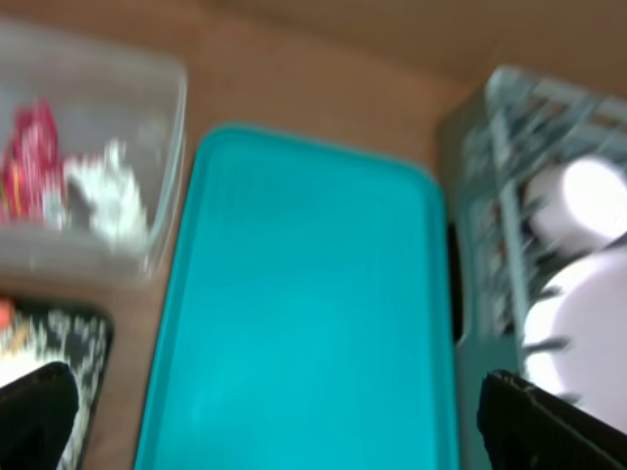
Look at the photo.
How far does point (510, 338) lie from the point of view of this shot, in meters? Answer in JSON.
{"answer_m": 0.411}
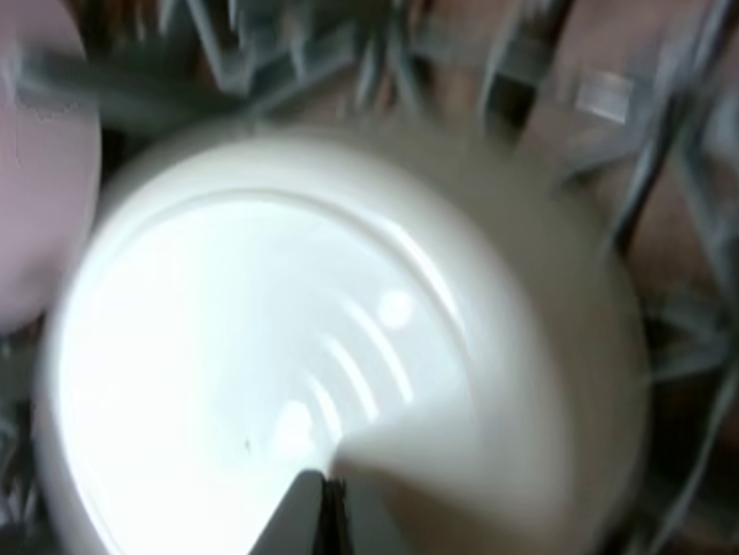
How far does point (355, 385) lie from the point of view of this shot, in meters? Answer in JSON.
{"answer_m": 0.096}
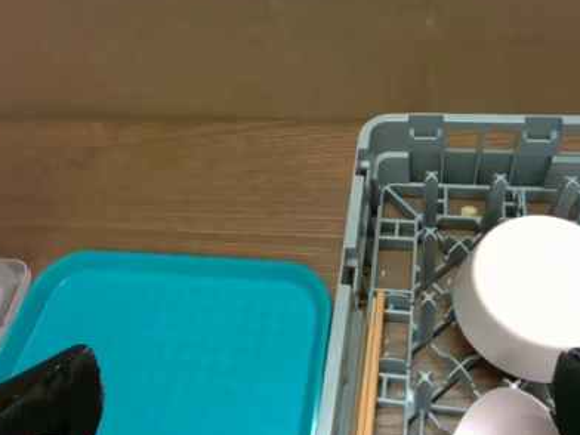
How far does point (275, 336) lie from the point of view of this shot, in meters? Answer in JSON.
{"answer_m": 0.425}
